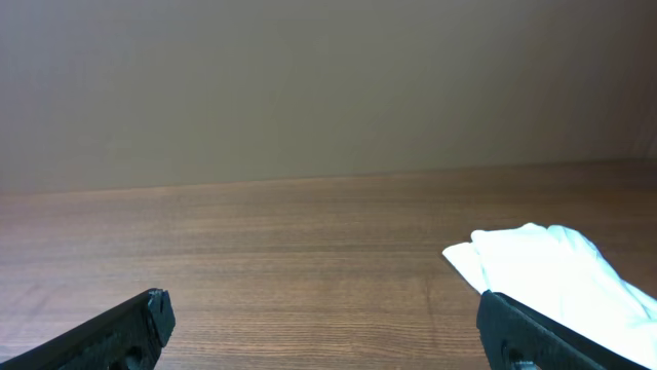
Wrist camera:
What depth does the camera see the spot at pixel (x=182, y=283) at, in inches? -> 15.6 inches
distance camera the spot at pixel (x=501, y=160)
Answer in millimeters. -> 600 millimeters
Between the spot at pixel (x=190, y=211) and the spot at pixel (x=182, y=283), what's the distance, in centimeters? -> 19.0 centimeters
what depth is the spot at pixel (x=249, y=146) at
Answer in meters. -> 0.616 meters
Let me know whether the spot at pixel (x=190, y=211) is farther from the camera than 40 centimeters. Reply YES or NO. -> YES
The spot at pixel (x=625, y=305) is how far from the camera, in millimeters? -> 297 millimeters
